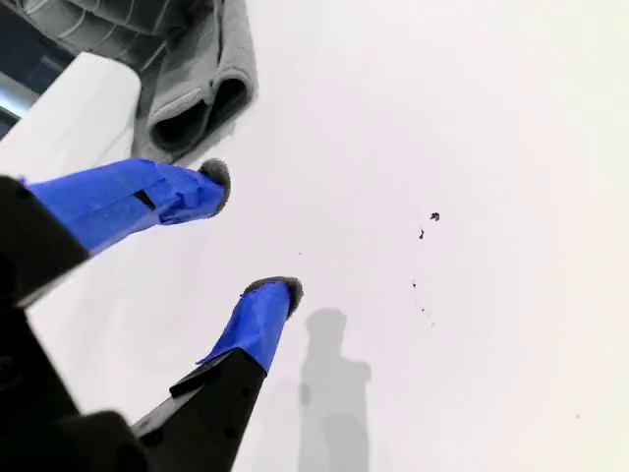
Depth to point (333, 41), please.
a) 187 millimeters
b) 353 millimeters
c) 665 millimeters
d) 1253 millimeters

a

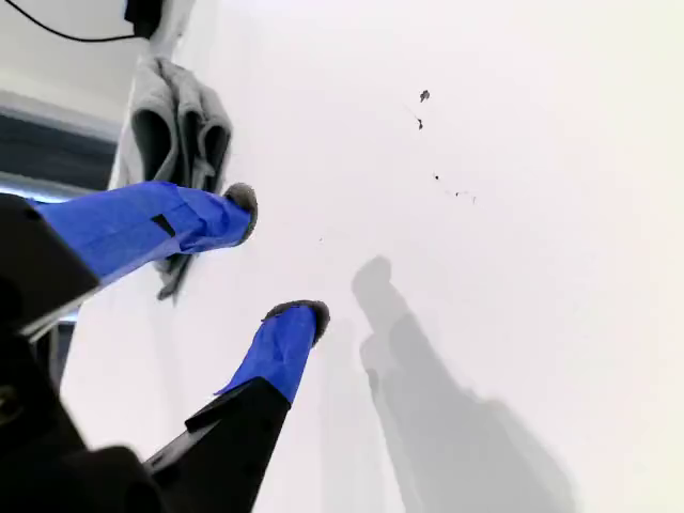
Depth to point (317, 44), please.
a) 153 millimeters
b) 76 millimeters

a

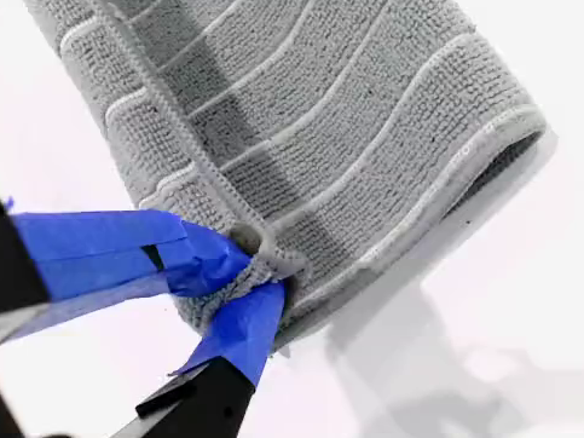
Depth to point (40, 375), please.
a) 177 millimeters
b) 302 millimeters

b

